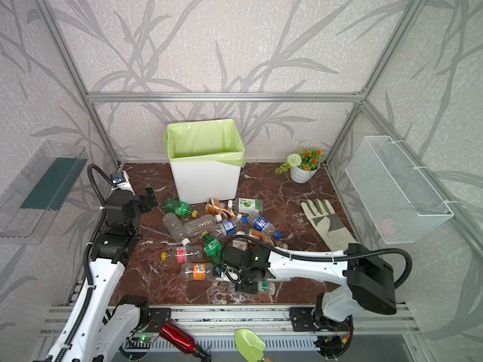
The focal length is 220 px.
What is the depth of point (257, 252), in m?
0.602
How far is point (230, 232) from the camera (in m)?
0.927
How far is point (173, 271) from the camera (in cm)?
86.0
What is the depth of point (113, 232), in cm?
54.4
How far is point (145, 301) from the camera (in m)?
0.681
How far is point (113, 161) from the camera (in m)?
1.240
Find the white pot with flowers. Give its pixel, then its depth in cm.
(301, 165), 104.6 cm
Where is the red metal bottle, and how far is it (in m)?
(170, 331), 0.703 m
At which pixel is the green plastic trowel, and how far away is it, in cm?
(251, 347), 70.0 cm
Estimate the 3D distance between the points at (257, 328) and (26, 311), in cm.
72.8
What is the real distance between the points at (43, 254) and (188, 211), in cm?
52.9
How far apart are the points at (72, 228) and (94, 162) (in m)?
0.332
